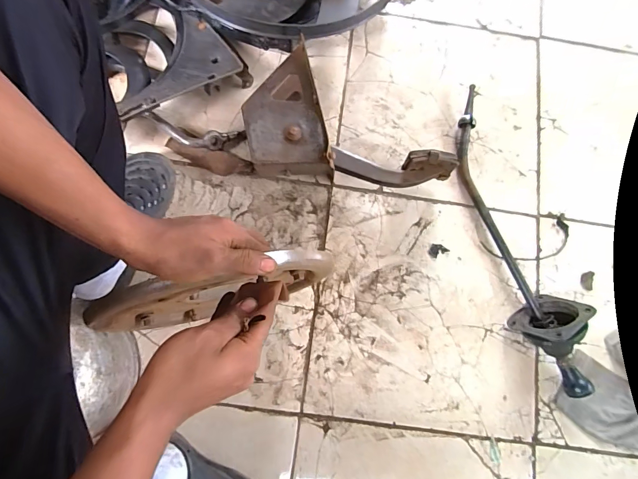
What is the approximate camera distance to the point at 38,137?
0.886 ft

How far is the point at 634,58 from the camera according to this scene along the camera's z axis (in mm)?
737

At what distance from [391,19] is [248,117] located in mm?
396

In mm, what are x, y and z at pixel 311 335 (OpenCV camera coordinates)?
(-12, 166, 639)

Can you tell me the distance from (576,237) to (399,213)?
0.322 meters

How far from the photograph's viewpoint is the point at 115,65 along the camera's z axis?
684mm

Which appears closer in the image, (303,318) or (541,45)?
(303,318)

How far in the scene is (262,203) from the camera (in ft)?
2.243

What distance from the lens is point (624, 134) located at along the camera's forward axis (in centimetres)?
72.2

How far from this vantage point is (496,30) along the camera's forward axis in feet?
2.495

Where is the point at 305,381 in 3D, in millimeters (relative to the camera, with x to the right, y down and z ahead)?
(-22, 239, 621)

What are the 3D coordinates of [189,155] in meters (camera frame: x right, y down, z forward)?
(-0.242, -0.156, 0.689)

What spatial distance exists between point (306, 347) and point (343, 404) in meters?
0.112

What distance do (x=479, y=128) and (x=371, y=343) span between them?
0.463 metres

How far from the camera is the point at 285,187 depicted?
69.3cm

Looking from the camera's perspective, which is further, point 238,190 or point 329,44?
point 329,44

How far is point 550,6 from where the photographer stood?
766 mm

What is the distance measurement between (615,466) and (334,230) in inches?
23.65

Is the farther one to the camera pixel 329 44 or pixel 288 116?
pixel 329 44

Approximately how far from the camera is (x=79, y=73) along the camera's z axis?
33.6 centimetres

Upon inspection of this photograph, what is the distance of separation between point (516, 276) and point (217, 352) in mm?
570
